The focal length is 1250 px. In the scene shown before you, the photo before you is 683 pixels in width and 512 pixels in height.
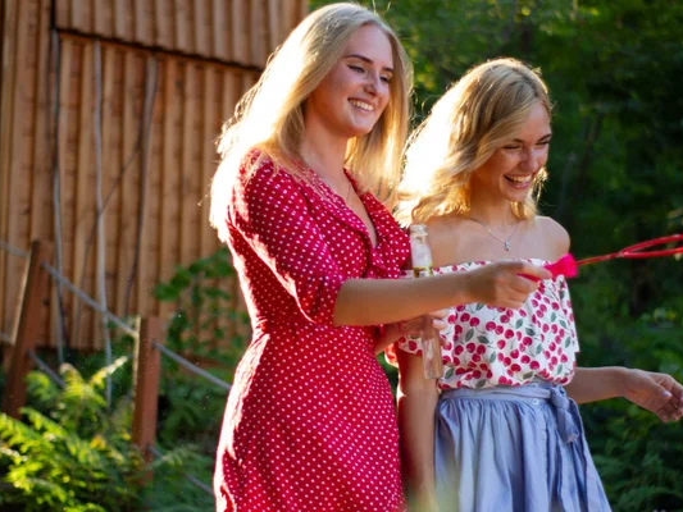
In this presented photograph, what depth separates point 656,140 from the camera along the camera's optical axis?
30.0 feet

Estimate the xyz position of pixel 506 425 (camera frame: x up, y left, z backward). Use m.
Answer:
(-0.40, -0.39, -2.94)

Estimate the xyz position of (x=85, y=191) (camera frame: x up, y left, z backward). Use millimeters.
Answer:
(430, 1704, -8304)

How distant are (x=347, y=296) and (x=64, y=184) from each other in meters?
6.16

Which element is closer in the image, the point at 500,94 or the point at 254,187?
the point at 254,187

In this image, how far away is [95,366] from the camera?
7.72 metres

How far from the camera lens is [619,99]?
30.4 feet

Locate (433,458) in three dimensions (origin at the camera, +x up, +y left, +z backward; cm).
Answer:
(-47, -22, -291)

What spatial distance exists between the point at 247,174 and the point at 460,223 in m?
0.73

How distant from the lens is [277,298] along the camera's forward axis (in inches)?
103

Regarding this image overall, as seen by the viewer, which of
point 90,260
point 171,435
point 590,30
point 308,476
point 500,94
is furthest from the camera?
point 590,30

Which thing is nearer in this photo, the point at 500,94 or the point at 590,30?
the point at 500,94

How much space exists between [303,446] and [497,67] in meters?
1.24

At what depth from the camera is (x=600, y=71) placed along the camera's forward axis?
32.3ft

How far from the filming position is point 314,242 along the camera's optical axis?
98.3 inches

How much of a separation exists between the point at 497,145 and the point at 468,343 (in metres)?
0.51

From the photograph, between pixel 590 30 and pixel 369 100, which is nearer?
pixel 369 100

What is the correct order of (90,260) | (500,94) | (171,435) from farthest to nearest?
(90,260)
(171,435)
(500,94)

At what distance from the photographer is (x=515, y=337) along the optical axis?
2.96 meters

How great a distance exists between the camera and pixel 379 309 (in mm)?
2378

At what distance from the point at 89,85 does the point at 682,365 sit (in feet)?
14.2

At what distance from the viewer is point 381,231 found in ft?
9.40

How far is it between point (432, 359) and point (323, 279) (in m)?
0.49
